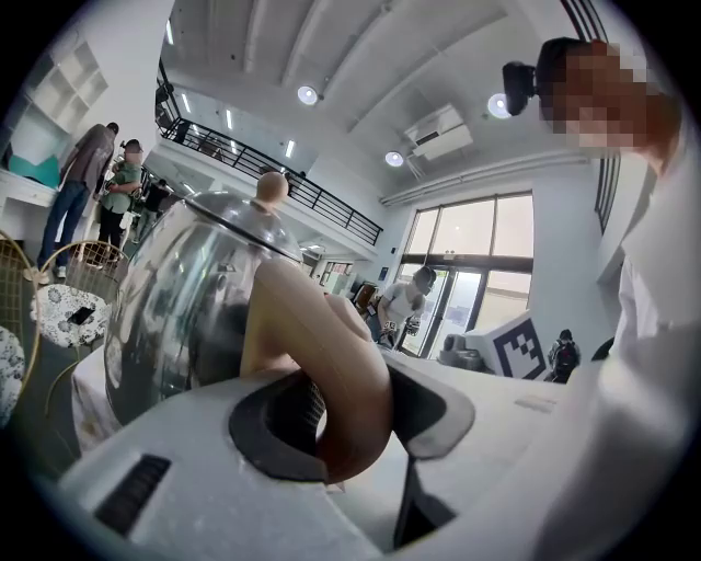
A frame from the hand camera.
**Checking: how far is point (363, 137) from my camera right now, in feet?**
About 13 ft.

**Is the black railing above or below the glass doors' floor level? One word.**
Above

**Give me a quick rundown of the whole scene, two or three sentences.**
A gripper with dark pads is around the curved tan handle of a shiny, see-through or metallic pot with a round knob on its lid. Behind it is a bright, high-ceilinged room with a railed upper level, tall windows and glass doors, and several people standing around. There's a white block with a black square marker pattern on the right, and wire-frame chairs with patterned cushions on the left.

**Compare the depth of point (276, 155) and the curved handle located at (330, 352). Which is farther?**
Point (276, 155).

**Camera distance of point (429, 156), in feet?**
About 12 ft from the camera.

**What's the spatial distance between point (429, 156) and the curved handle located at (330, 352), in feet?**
approx 17 ft

